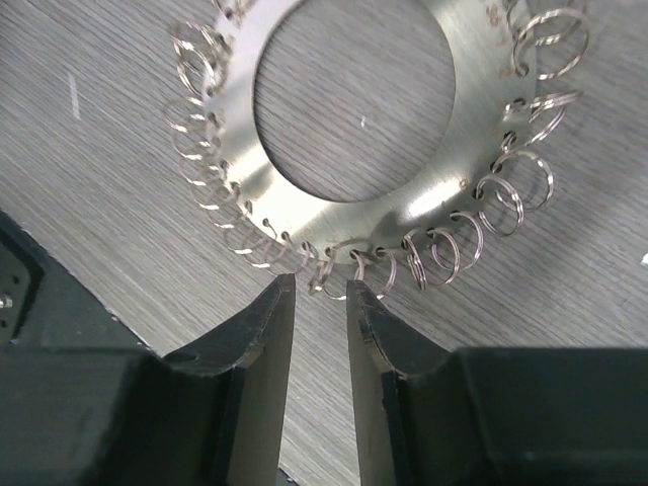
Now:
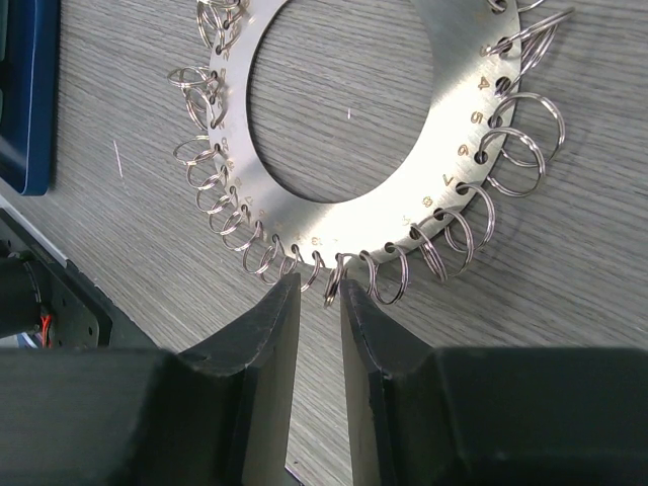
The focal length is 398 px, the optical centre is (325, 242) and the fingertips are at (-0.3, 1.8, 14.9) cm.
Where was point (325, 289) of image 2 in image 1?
[310, 278]
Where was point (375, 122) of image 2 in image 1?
[387, 136]
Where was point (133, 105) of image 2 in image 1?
[103, 42]
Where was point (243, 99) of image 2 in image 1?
[250, 76]
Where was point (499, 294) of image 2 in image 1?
[468, 306]
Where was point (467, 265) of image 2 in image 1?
[449, 280]
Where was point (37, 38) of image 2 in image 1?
out of view
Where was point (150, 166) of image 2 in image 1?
[118, 116]
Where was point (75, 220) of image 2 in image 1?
[2, 152]
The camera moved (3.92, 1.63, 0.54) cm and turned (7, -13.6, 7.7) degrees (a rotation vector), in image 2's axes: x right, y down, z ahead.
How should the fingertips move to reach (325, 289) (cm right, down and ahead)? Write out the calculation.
In image 1: (310, 278)
Lens distortion: small
Without the rotation = (310, 278) rotated by (-7, 13.6, -7.7) degrees = (415, 324)
Parallax in x = 415 - 325 = 90 px
Pixels from centre = 415 - 325 = 90 px
Depth = (focal length · move right - pixels from centre · move ahead) / parallax = (398 · 3.92 - 90 · 0.54) / 90 = (1560.16 - 48.6) / 90 = 1511.56 / 90 = 16.8 cm
Right of the camera = (x - centre x) · depth / focal length = (325 - 325) · 16.8 / 398 = 0.0 cm
Down from the camera = (y - centre y) · depth / focal length = (289 - 242) · 16.8 / 398 = 2.0 cm
Offset = (right, down, depth) - fingertips = (0.0, 2.0, 16.8) - (-0.3, 1.8, 14.9) = (0.3, 0.2, 1.9) cm
Between the fingers? maybe
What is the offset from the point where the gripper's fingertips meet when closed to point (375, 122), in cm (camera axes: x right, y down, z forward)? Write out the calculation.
In image 1: (387, 136)
Lens distortion: small
Without the rotation = (387, 136) rotated by (-7, 13.6, -7.7) degrees = (474, 168)
Parallax in x = 474 - 375 = 99 px
Pixels from centre = 474 - 325 = 149 px
Depth = (focal length · move right - pixels from centre · move ahead) / parallax = (398 · 3.92 - 149 · 0.54) / 99 = (1560.16 - 80.46) / 99 = 1479.7 / 99 = 14.9 cm
Right of the camera = (x - centre x) · depth / focal length = (375 - 325) · 14.9 / 398 = 1.9 cm
Down from the camera = (y - centre y) · depth / focal length = (122 - 242) · 14.9 / 398 = -4.5 cm
Offset = (right, down, depth) - fingertips = (1.9, -4.5, 14.9) - (-0.3, 1.8, 14.9) = (2.2, -6.3, 0.0) cm
Between the fingers? no
